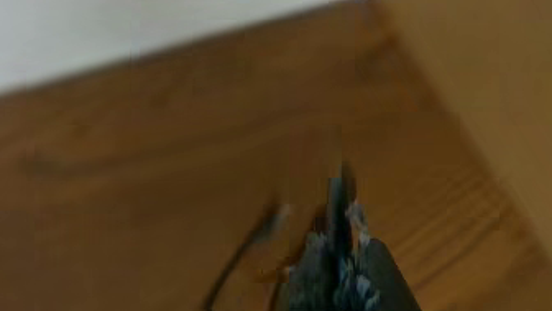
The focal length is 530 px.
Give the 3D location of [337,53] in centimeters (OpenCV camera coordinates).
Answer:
(6.7, -11.0, 56.7)

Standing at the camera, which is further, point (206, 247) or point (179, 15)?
point (179, 15)

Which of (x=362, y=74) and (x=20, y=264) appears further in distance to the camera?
(x=362, y=74)

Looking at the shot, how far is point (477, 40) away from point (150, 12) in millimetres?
296

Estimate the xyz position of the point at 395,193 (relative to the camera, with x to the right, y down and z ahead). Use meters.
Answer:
(0.115, 0.036, 0.507)

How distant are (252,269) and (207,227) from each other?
0.051 meters

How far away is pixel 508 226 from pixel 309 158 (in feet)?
0.679

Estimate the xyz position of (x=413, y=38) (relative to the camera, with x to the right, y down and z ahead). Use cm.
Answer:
(14.9, -12.6, 55.8)

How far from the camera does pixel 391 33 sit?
585 mm

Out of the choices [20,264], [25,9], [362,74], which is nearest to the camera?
[25,9]

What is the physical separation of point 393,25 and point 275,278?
12.04 inches

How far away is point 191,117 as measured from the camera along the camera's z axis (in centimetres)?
50.7

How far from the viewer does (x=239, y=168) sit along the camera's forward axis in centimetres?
49.3

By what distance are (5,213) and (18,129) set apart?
0.243ft

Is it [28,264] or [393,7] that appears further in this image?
[393,7]

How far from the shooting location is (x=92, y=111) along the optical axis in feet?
1.622

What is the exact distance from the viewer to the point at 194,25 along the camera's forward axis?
20.23 inches

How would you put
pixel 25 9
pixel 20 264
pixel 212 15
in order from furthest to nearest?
pixel 212 15, pixel 20 264, pixel 25 9

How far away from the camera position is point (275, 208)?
482mm

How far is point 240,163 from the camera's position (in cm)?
49.6

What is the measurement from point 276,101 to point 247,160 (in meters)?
0.071

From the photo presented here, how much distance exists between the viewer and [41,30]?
430 mm

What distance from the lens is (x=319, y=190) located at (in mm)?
497
